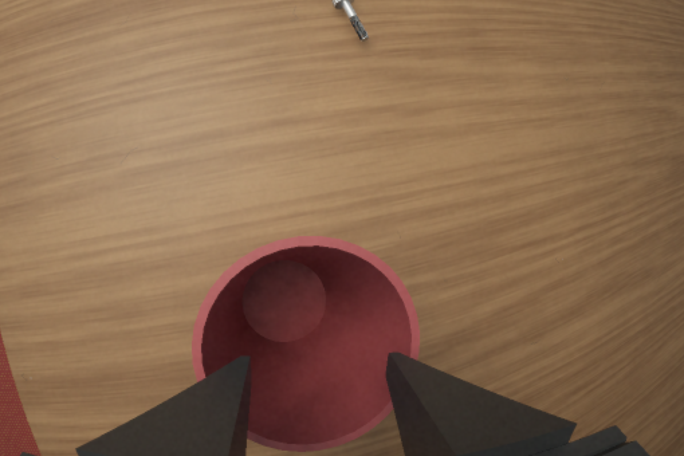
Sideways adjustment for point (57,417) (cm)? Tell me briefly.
About 15.4 cm to the left.

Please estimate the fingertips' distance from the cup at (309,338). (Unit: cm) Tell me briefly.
My estimate: 9.3 cm.

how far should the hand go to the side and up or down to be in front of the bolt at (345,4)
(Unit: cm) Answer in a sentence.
Jog 2.6 cm to the right and 14.4 cm up.

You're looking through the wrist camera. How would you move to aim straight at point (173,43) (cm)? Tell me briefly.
Just 7.8 cm to the left and 11.9 cm up.

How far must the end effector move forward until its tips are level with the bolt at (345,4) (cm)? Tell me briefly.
About 14.3 cm, forward only.

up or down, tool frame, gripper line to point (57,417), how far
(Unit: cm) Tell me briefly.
10.1 cm down in the wrist view.

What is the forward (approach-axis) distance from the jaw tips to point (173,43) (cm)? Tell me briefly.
Close to 13.5 cm.

